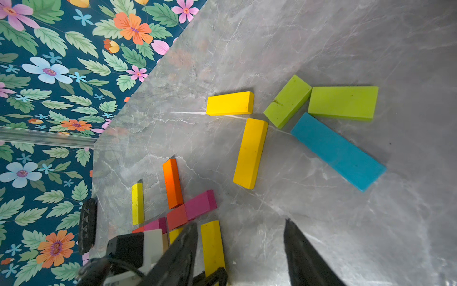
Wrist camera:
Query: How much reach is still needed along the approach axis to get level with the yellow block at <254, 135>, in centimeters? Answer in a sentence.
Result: Measured along the approach axis, the fingertips are short of the yellow block at <254, 135> by 14.1 cm.
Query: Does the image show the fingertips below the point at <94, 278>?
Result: No.
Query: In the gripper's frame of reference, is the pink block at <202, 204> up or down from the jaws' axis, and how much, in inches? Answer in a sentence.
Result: In the gripper's own frame, the vertical correction needed to align with the pink block at <202, 204> is 4.6 in down.
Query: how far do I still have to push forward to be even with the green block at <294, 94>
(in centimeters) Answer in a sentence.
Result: In the gripper's forward direction, the gap from the tips to the green block at <294, 94> measures 14.0 cm.
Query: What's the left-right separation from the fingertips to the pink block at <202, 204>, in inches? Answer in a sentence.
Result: The side offset from the fingertips to the pink block at <202, 204> works out to 2.1 in left.
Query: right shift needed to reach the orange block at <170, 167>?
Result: no
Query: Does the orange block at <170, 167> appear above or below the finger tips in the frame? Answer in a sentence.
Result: In the frame, the orange block at <170, 167> is above the finger tips.
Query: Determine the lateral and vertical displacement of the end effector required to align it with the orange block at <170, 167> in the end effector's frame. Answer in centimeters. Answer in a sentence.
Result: In gripper coordinates, pointing the fingers straight at the orange block at <170, 167> calls for a shift of 13.3 cm left and 10.6 cm down.
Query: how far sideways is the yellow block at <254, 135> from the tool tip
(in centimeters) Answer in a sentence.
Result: Centering the tool tip on the yellow block at <254, 135> calls for a sideways translation of 2.8 cm right.
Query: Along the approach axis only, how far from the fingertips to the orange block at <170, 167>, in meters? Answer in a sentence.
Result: The forward distance from the fingertips along the tool axis to the orange block at <170, 167> is 0.208 m.
